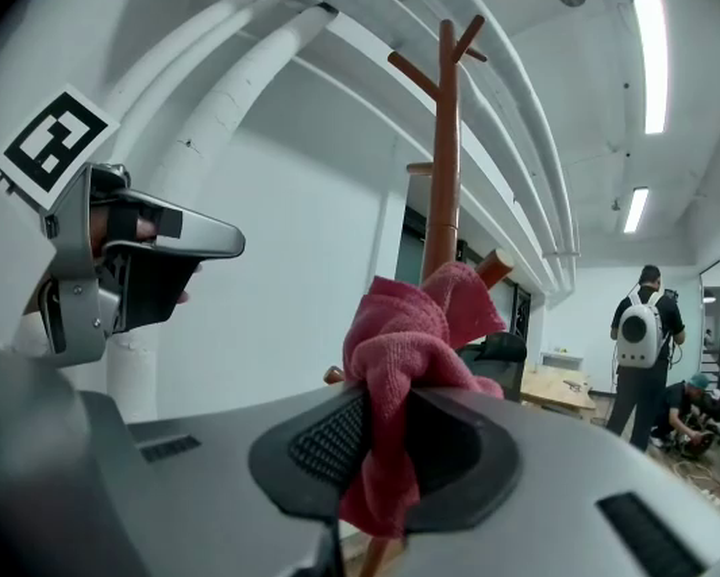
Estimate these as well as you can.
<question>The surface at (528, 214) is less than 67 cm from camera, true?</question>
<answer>No</answer>
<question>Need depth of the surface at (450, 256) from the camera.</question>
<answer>17.5 cm</answer>
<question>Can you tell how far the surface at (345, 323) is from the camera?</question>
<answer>65.4 cm</answer>
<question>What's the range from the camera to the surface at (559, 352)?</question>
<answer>287.6 cm</answer>
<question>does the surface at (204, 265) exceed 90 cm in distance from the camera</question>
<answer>No</answer>
